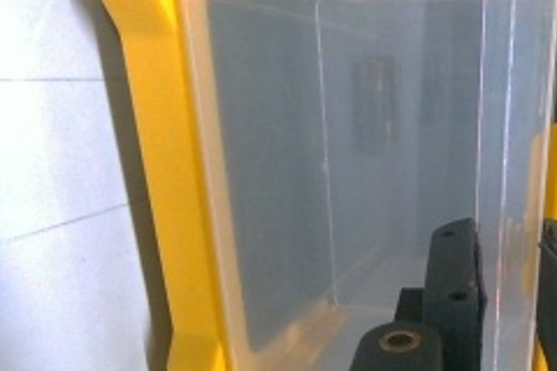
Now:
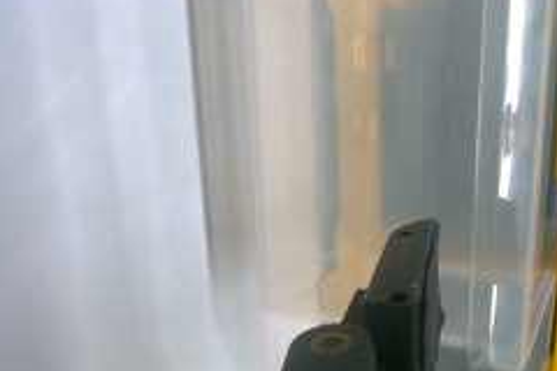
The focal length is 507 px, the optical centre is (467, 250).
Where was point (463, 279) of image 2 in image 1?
out of view
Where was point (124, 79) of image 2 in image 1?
out of view
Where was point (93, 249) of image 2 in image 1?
out of view
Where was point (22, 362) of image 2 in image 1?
out of view
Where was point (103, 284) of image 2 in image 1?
out of view
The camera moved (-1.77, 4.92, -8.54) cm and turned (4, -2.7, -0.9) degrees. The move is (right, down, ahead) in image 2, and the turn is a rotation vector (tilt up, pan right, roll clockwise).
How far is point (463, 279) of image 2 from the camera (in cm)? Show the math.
Same point in image 1: out of view, so can't triangulate
Estimated depth ≈ 22.3 cm
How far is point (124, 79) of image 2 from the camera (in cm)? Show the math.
Same point in image 1: out of view, so can't triangulate
Estimated depth ≈ 12.5 cm
